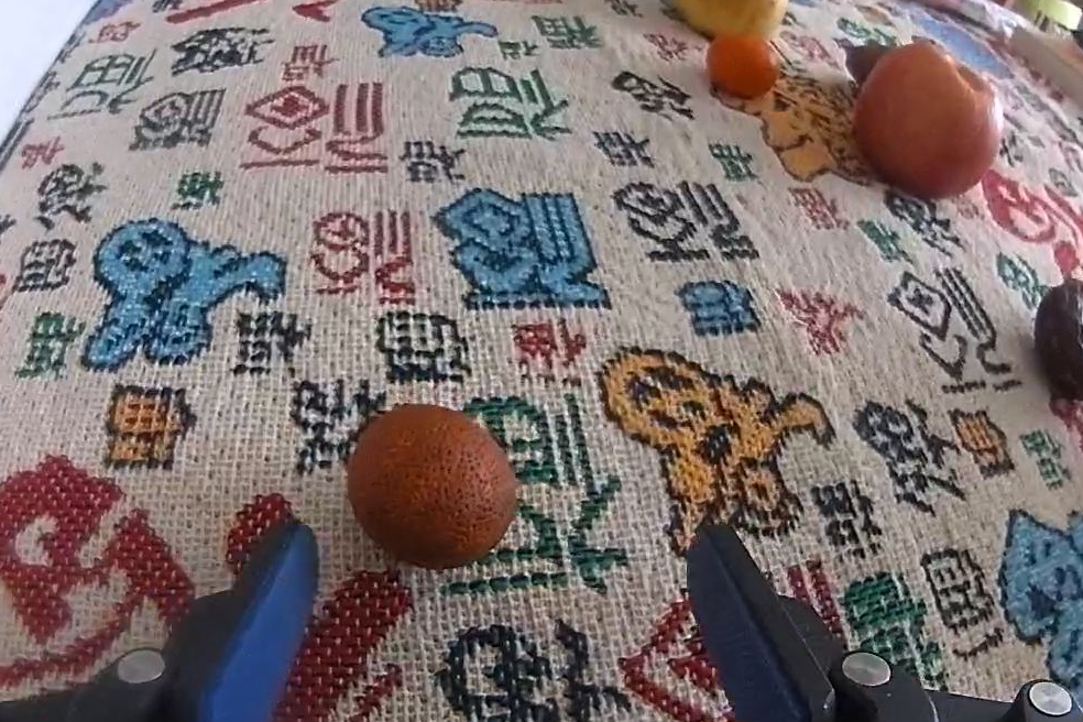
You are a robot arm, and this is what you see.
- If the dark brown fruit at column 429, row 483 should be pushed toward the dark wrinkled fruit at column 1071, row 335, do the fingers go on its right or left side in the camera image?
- left
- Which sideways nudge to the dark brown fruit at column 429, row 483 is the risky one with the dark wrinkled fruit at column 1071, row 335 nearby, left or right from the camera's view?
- right
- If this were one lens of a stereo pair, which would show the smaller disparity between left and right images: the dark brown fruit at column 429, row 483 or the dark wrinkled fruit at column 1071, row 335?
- the dark wrinkled fruit
